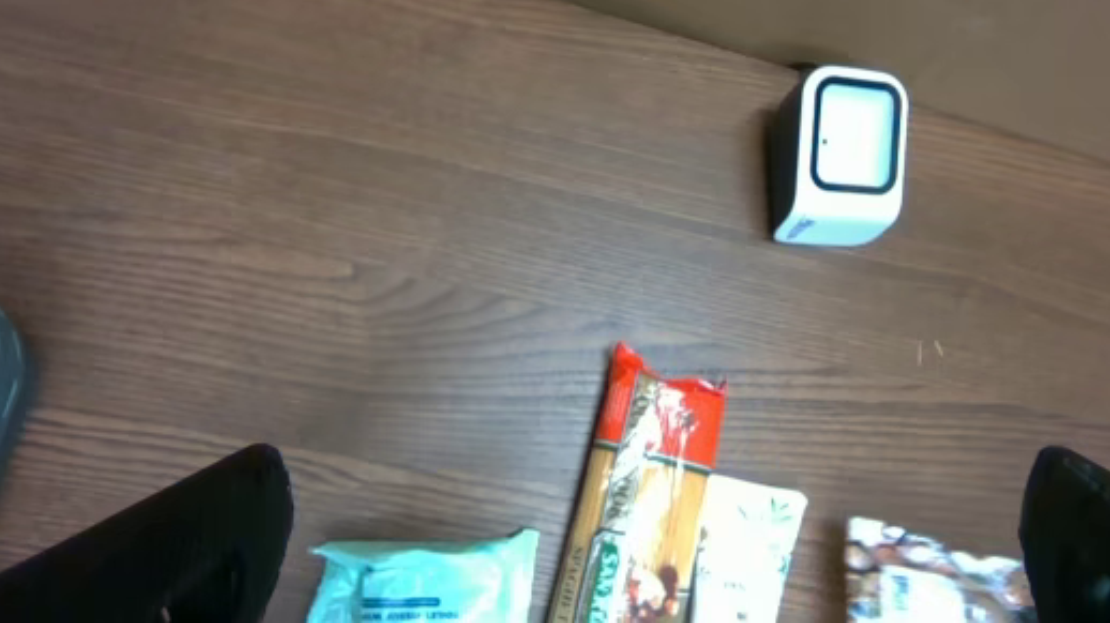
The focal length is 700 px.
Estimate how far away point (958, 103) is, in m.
0.633
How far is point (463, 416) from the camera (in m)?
0.466
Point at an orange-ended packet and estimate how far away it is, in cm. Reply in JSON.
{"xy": [626, 572], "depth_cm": 43.0}
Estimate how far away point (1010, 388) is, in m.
0.581
